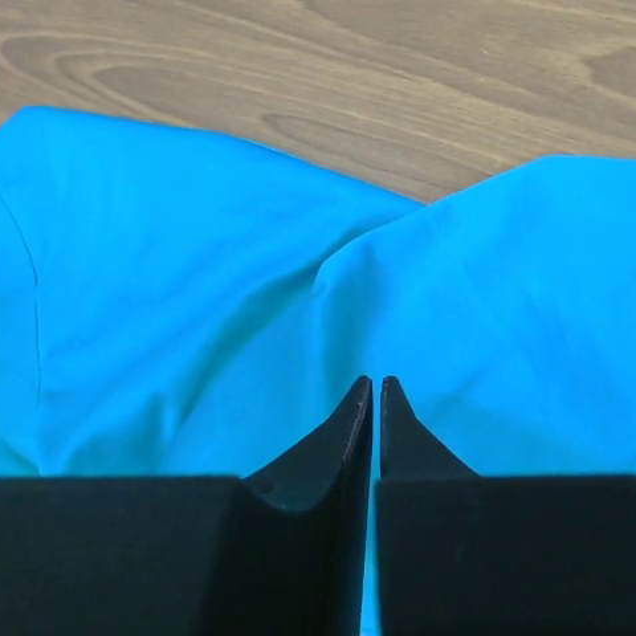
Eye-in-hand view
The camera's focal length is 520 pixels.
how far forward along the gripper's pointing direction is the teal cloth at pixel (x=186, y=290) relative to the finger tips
Roughly 0.089 meters
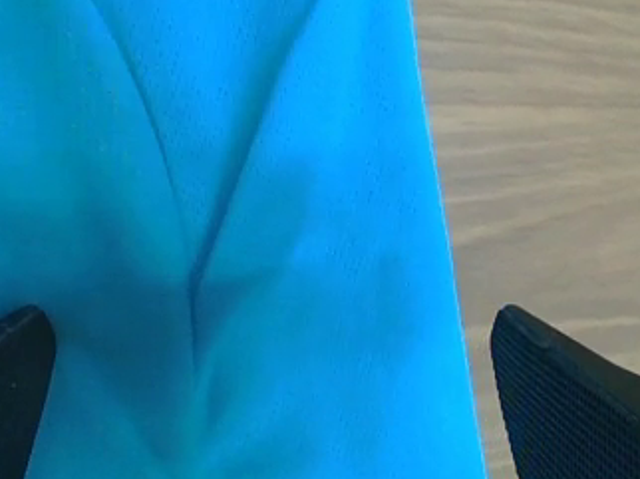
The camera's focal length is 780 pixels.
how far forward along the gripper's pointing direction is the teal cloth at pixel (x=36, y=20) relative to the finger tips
Roughly 0.037 meters
